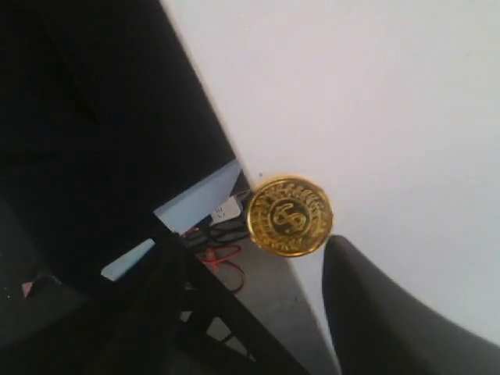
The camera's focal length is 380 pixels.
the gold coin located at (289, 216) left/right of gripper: right
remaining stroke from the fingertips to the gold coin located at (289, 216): 3 cm
